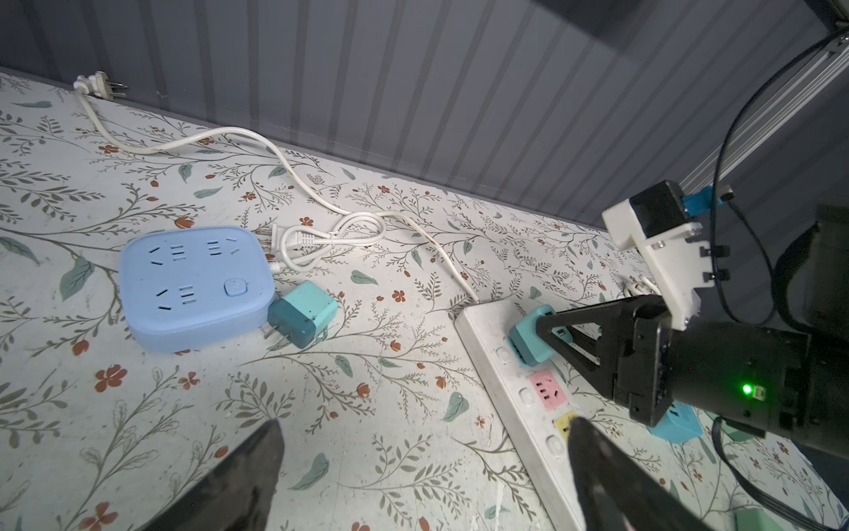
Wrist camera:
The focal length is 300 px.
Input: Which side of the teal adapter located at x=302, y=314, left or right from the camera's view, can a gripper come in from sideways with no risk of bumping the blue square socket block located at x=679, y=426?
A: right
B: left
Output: B
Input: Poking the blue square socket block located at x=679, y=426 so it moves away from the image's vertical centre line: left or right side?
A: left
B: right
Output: A
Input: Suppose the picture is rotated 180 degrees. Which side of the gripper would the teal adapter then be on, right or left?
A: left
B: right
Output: B
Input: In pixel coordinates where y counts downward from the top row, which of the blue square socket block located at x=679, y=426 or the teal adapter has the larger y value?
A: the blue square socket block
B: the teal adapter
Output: A
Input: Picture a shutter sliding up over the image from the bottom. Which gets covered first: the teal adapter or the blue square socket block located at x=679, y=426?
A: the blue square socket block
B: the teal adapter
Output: A
